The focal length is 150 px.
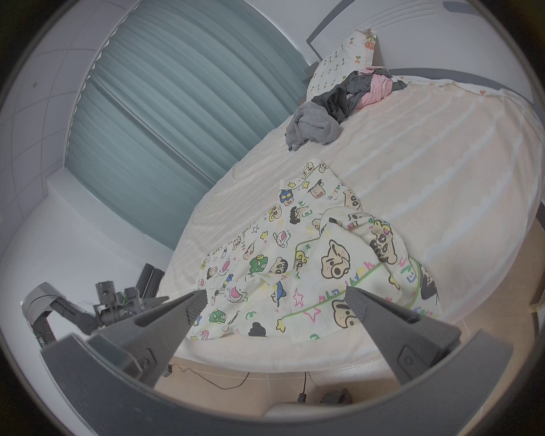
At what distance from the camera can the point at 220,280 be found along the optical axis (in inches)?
14.89

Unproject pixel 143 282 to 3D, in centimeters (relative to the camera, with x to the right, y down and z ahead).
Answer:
(-195.4, 96.6, 167.5)

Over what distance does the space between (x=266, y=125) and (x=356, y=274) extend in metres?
1.648

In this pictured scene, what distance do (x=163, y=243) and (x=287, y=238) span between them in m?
2.745

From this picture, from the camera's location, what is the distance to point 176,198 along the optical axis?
175.5 cm

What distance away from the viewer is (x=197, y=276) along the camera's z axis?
20.17 inches

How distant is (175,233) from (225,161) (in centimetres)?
144.9

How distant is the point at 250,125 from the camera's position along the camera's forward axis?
1.382 metres

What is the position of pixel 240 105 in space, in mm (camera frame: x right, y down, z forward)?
(-321, -1142, 1242)

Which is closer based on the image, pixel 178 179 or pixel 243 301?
pixel 243 301

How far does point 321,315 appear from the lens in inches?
5.79

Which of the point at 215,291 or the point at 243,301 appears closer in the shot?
the point at 243,301

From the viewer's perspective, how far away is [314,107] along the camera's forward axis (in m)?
0.408

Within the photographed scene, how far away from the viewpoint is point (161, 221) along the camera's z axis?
1.925 meters

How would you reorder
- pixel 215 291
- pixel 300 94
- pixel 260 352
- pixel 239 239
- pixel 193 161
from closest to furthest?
pixel 260 352 → pixel 215 291 → pixel 239 239 → pixel 300 94 → pixel 193 161

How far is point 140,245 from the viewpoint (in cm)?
188.6

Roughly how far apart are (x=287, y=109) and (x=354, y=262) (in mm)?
1724

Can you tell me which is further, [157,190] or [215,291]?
[157,190]

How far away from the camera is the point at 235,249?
416 mm

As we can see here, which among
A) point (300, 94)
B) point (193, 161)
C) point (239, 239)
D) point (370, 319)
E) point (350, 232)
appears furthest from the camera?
point (193, 161)

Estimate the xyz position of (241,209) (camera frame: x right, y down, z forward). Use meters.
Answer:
(-0.119, -0.035, 0.569)

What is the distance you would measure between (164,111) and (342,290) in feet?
6.533

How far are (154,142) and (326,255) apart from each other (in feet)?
6.646
